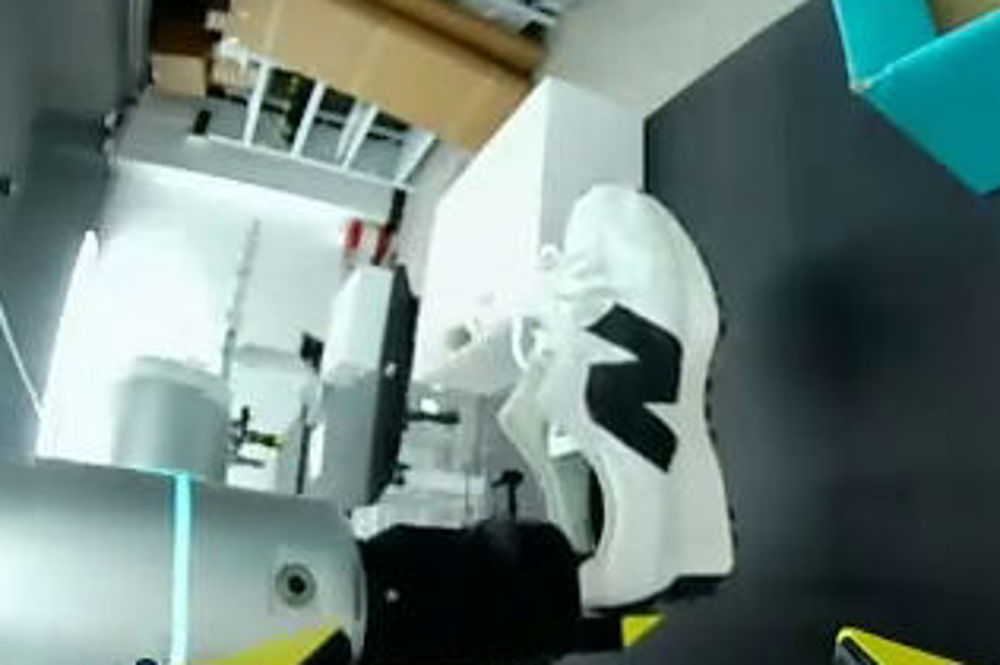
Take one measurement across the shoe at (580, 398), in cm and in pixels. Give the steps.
Real size ≈ 12.6 cm
Edge pixels: (506, 403), (705, 390)
Apparent size = √((705 - 506)² + (403 - 390)²) = 199 px
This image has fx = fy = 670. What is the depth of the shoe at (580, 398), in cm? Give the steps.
Depth = focal length · real size / apparent size = 670 · 12.6 / 199 = 42.4 cm
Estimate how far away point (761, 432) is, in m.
0.567
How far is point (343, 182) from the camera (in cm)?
497.4
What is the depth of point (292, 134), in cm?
468.2
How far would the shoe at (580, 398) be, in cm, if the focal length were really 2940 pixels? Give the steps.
Depth = focal length · real size / apparent size = 2940 · 12.6 / 199 = 186.2 cm
